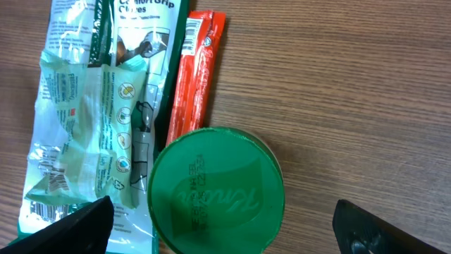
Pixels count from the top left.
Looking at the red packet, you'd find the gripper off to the right in this shot.
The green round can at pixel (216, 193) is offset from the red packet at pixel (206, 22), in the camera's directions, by 1.1 centimeters right, 11.7 centimeters down and 8.2 centimeters back.
